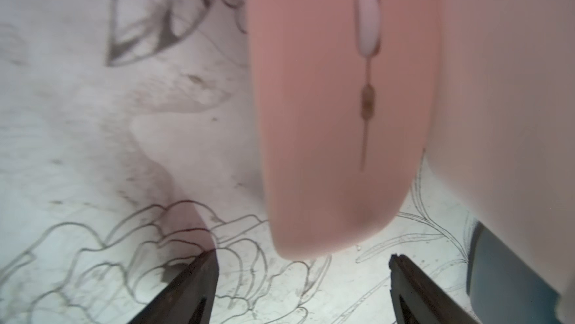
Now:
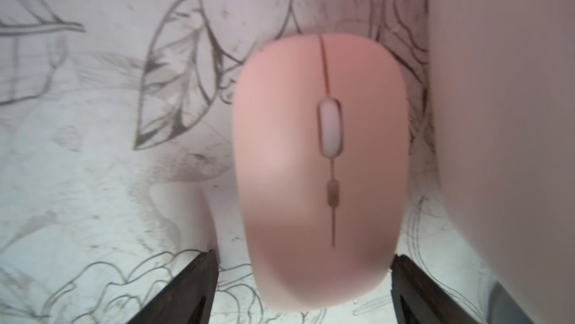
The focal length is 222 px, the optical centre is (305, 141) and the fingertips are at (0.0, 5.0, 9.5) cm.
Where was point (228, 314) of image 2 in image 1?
[229, 274]
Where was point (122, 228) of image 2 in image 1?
[95, 176]
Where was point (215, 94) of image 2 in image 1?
out of view
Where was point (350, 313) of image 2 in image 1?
[353, 261]
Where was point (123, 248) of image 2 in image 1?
[98, 202]
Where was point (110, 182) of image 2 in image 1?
[74, 112]
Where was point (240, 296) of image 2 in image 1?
[242, 253]
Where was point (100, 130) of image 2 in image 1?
[56, 33]
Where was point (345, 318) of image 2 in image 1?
[348, 267]
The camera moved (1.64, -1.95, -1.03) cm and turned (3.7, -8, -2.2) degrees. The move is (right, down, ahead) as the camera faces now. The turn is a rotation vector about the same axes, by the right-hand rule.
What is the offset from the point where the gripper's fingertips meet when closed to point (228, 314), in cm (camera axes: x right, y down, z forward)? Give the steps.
Same point in image 1: (229, 274)
Lens distortion: small, but non-square pixels can throw off triangulation
Estimated depth ≈ 11.4 cm
Right of the camera ≈ -4.0 cm
Down from the camera ≈ 8.4 cm
Offset = (right, down, depth) - fingertips = (-4.0, 8.4, 11.4) - (0.0, 5.0, 9.5) = (-4.0, 3.4, 1.9) cm
Is that point where the fingertips would close? no
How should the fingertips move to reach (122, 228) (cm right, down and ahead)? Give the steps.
Same point in image 1: (95, 176)
Lens distortion: small
With the camera's turn undone = (95, 176) rotated by (-3.7, 8, 2.2) degrees = (144, 179)
Parallax in y = 179 - 228 = -49 px
Pixels from centre = 179 - 141 = 38 px
Depth = (focal length × move down - pixels from centre × move ahead) / parallax = (222 × (-1.95) - 38 × (-1.03)) / (-49) = (-432.9 - (-39.14)) / (-49) = -393.76 / (-49) = 8.0 cm
Right of the camera ≈ -6.7 cm
Down from the camera ≈ 3.0 cm
Offset = (right, down, depth) - fingertips = (-6.7, 3.0, 8.0) - (0.0, 5.0, 9.5) = (-6.7, -2.0, -1.5) cm
Is that point where the fingertips would close? no
